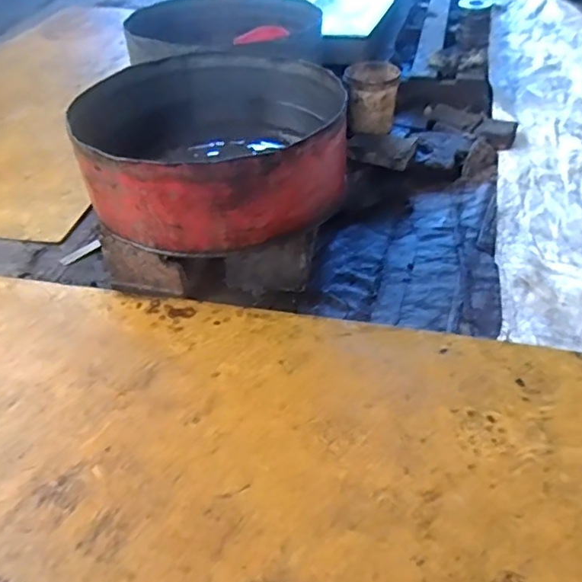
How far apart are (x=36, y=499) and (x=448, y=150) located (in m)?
1.317

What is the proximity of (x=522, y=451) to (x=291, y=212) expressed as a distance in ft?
1.901

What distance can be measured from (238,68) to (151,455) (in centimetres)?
88.5

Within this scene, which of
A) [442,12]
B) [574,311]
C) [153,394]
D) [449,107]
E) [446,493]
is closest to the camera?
[446,493]

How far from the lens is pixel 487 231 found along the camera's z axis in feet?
4.499

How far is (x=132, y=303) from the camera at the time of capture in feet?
3.964

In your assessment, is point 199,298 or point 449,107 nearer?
point 199,298

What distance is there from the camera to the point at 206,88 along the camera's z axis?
4.373ft

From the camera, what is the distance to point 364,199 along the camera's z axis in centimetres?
146.3

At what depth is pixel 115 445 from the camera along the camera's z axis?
0.955m

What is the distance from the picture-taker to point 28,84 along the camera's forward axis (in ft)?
7.210

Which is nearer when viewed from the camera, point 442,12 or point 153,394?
point 153,394

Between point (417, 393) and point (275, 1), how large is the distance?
1269 mm

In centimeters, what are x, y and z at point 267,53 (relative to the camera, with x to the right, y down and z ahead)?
(-5.7, -56.6, 133.7)

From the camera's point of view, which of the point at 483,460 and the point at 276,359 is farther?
the point at 276,359

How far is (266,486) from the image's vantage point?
0.897m

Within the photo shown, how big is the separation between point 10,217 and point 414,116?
1217mm

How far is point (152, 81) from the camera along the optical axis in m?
1.299

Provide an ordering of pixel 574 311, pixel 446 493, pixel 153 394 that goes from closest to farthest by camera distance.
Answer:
pixel 446 493 < pixel 153 394 < pixel 574 311

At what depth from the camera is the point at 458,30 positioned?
1954 mm

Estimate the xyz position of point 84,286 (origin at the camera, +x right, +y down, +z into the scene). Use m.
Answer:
(-0.461, -0.011, 1.255)

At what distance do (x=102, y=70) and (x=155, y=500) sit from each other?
1.917 m

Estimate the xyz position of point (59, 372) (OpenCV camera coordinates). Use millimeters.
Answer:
(-448, 157, 1082)
